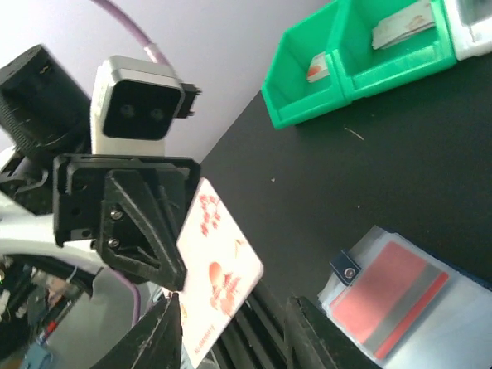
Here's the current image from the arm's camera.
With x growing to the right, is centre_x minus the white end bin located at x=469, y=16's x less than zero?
yes

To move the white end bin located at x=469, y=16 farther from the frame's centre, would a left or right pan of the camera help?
left

